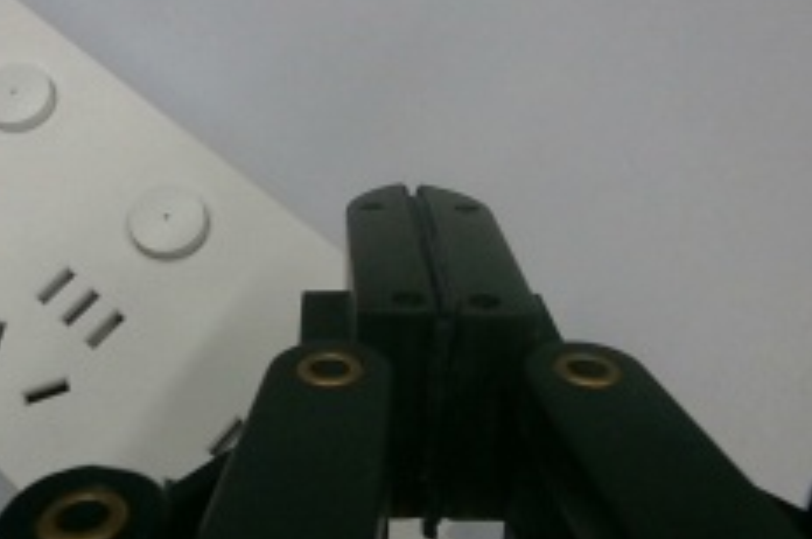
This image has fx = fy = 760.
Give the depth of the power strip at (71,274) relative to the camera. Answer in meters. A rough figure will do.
It's about 0.14 meters away.
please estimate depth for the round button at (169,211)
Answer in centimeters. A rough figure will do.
14 centimeters, roughly.
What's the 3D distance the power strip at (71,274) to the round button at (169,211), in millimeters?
Estimated: 21 millimeters.
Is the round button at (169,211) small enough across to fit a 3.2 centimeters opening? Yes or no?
Yes.
